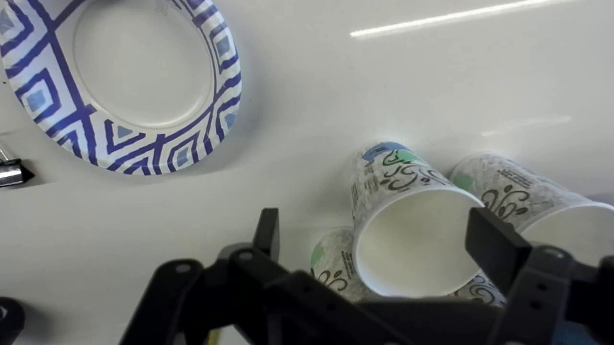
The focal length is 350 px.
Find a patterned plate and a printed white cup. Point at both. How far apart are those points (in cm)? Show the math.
Patterned plate: at (122, 67), depth ≈ 26.1 cm
Printed white cup: at (333, 271), depth ≈ 27.8 cm
Gap across the image ≈ 22.2 cm
Depth gap = 27.8 − 26.1 = 1.7 cm
Distance = √(gap across the image² + depth gap²) = √(22.2² + 1.7²) = 22.3 cm
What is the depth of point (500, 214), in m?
0.24
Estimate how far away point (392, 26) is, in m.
0.26
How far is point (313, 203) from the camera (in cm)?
32.5
